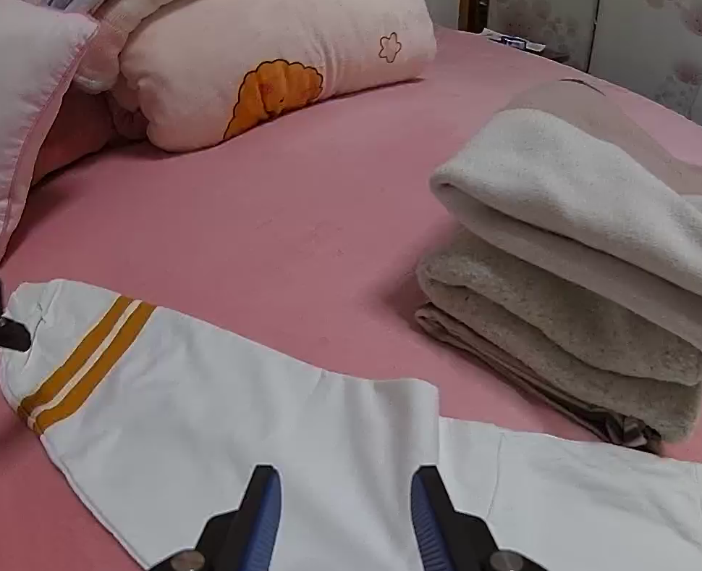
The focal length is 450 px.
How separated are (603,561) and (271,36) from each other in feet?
2.242

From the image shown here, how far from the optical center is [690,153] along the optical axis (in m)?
0.741

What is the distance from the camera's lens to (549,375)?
27.4 centimetres

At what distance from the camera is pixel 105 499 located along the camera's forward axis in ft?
0.692

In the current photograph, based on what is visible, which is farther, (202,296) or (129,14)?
(129,14)

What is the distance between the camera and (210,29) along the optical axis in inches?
19.69

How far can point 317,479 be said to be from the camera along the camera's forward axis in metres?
0.227

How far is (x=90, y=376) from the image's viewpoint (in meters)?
0.287

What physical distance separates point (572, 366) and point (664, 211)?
4.75 inches

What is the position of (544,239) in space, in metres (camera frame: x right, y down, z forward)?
(0.116, -0.031, 0.249)

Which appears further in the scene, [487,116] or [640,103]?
[640,103]

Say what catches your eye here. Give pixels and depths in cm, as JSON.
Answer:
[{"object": "white sweatshirt", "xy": [357, 514], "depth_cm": 21.0}, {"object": "pink bed", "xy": [271, 209], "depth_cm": 45.7}]

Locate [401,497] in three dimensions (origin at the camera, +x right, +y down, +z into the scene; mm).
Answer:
(27, 110, 211)

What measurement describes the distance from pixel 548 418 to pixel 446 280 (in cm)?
11.8

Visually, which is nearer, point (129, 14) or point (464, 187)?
point (464, 187)

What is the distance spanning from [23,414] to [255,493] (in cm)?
27.4

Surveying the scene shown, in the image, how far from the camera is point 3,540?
184 millimetres

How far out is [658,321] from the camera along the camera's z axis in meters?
0.214
